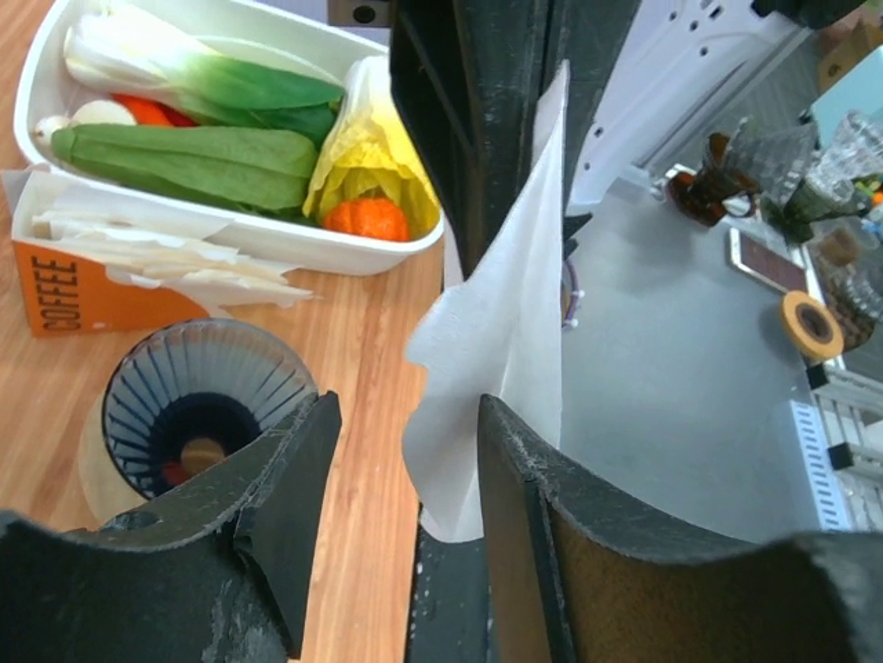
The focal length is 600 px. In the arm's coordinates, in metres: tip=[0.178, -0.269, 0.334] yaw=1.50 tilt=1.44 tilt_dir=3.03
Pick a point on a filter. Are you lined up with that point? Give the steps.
Filter: at (501, 333)
Going straight down, the gripper lands at: (401, 406)
Offset right in the image ≈ 0.012 m
Offset up in the image ≈ 0.006 m
Image right, in the arm's axes = (cos(yaw), sin(yaw)) = (cos(1.50), sin(1.50)) = (0.071, 0.997)
Image up, in the arm's axes = (-sin(yaw), cos(yaw)) = (-0.997, 0.071)
Move = offset right * image right + offset up * image up = 0.012 * (0.071, 0.997) + 0.006 * (-0.997, 0.071) = (-0.005, 0.012) m
New position = tip + move = (0.178, -0.269) + (-0.005, 0.012) = (0.173, -0.257) m
Length of the move = sqrt((-0.005)^2 + 0.012^2) = 0.013 m
Lined up (within 0.02 m)? 0.013 < 0.02, so yes
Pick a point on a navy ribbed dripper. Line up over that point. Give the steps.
Navy ribbed dripper: at (206, 399)
Going straight down, the gripper lands at: (401, 406)
Offset right in the image ≈ -0.051 m
Offset up in the image ≈ 0.075 m
Image right, in the arm's axes = (cos(yaw), sin(yaw)) = (cos(1.50), sin(1.50)) = (0.071, 0.997)
Image up, in the arm's axes = (-sin(yaw), cos(yaw)) = (-0.997, 0.071)
Move = offset right * image right + offset up * image up = -0.051 * (0.071, 0.997) + 0.075 * (-0.997, 0.071) = (-0.078, -0.046) m
New position = tip + move = (0.178, -0.269) + (-0.078, -0.046) = (0.100, -0.315) m
Length of the move = sqrt((-0.078)^2 + (-0.046)^2) = 0.091 m
Lined up already (within 0.02 m)? 0.091 >= 0.02, so no
